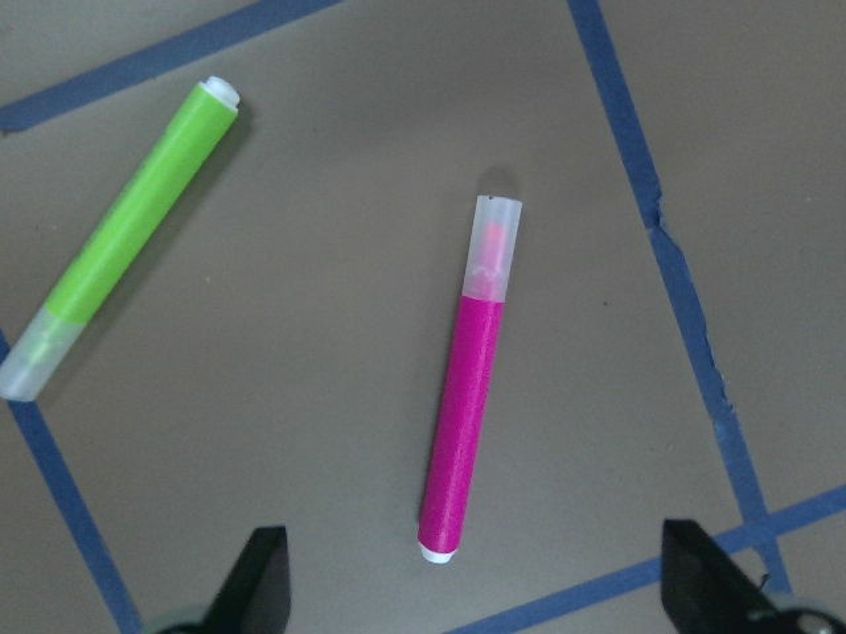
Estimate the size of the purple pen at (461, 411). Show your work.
True size ≈ 13.1 cm
Edges: (435, 561), (500, 197)
Size in the image = √((500 − 435)² + (561 − 197)²) = 370 px
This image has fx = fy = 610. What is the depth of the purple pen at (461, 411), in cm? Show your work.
Depth = focal length × true size / size in the image = 610 × 13.1 / 370 = 21.6 cm
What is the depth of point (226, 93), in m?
0.202
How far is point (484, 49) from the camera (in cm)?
21.0
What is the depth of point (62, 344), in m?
0.213
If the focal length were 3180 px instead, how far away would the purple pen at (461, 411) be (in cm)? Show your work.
Depth = focal length × true size / size in the image = 3180 × 13.1 / 370 = 112.6 cm
